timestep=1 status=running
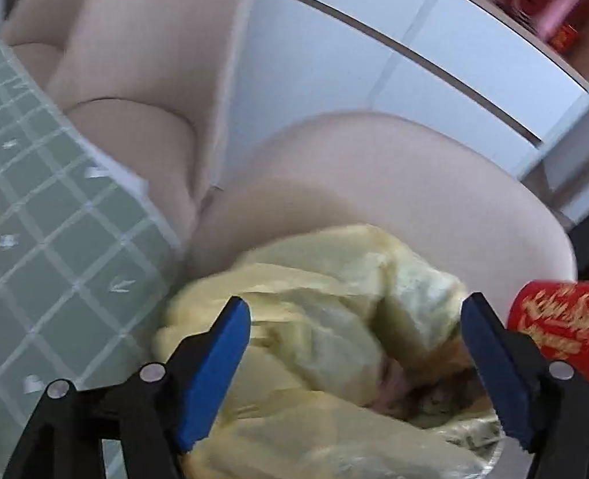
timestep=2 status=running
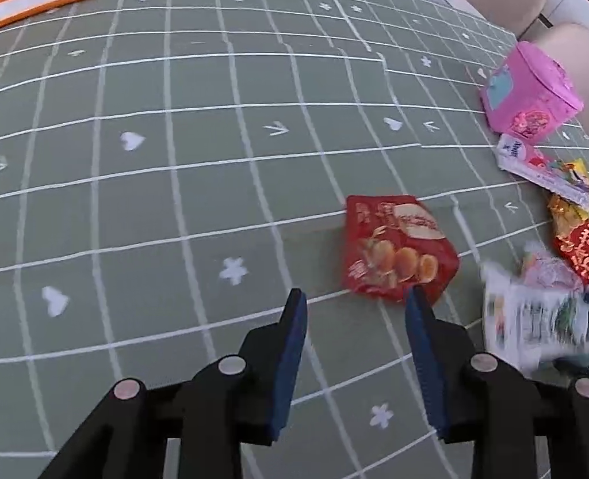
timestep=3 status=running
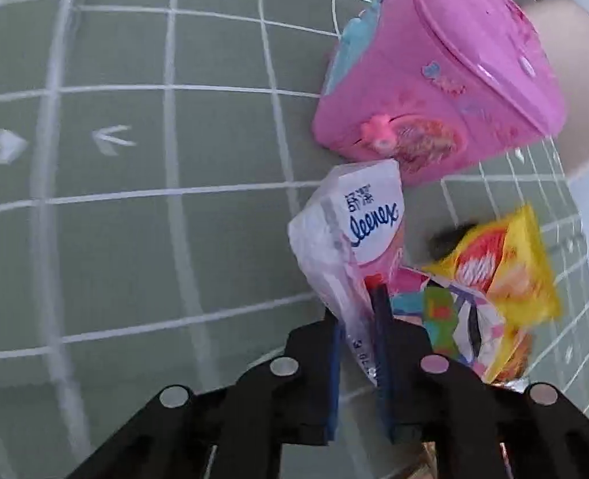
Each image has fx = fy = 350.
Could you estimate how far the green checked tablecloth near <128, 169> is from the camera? 12 cm
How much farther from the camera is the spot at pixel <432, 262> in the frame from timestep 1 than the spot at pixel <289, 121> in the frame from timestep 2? 5 cm
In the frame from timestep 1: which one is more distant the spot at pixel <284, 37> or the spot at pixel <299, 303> the spot at pixel <284, 37>
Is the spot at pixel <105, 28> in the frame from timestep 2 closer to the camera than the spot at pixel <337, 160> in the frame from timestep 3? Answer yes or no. no
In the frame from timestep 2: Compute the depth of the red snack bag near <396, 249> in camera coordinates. 19 cm
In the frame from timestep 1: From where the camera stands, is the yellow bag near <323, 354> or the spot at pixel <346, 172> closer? the yellow bag near <323, 354>
